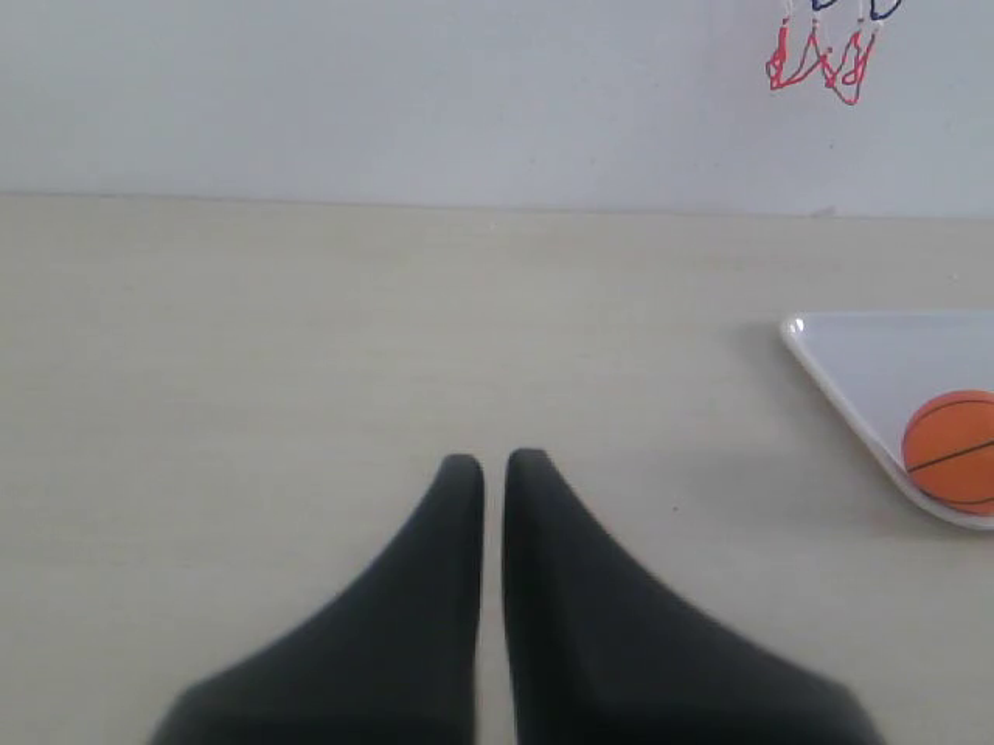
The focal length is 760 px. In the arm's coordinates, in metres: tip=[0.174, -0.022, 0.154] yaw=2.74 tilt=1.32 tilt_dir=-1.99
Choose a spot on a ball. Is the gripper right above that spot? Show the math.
Ball: pixel (949, 452)
Going straight down, the gripper lands: below the picture
Gap right in the picture ≈ 0.235 m
Gap up in the picture ≈ 0.202 m
Picture right, in the arm's axes = (cos(yaw), sin(yaw)) = (cos(2.74), sin(2.74)) = (-0.920, 0.391)
Picture up, in the arm's axes = (-sin(yaw), cos(yaw)) = (-0.391, -0.920)
Move = gap right × picture right + gap up × picture up = 0.235 × (-0.920, 0.391) + 0.202 × (-0.391, -0.920) = (-0.295, -0.094) m
Target = tip + move = (0.174, -0.022) + (-0.295, -0.094) = (-0.121, -0.116) m
Length of the move = √((-0.295)² + (-0.094)²) = 0.310 m
Lined up (within 0.02 m)? 0.310 ≥ 0.02, so no
